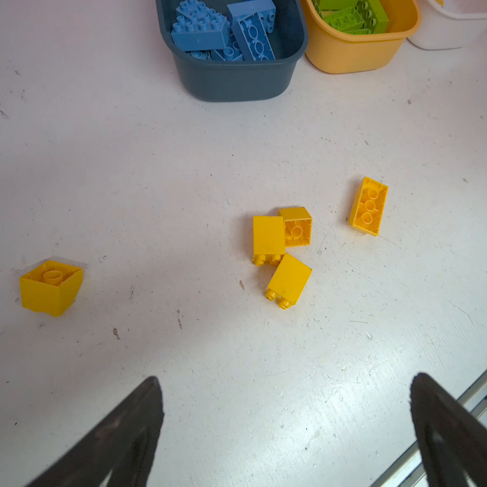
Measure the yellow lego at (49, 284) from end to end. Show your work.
Real span ≈ 4.3 cm
Edge pixels: (43, 311), (55, 262)
Span in the image = √((55 - 43)² + (311 - 262)²) = 50 px
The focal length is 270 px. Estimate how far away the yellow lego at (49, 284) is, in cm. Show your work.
Distance = focal length · real span / span in the image = 270 · 4.3 / 50 = 23.2 cm
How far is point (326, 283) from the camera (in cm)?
30.6
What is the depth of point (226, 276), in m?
0.29
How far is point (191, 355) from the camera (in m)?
0.26
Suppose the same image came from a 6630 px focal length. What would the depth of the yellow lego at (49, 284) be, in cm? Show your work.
Distance = focal length · real span / span in the image = 6630 · 4.3 / 50 = 570.2 cm
